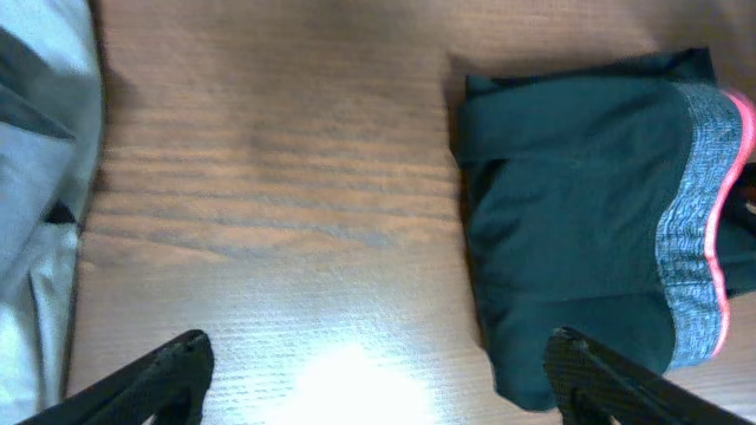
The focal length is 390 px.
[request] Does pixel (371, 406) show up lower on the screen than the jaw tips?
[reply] yes
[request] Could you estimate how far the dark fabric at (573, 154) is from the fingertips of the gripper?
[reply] 20.3 cm
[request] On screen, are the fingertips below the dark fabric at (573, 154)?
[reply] yes
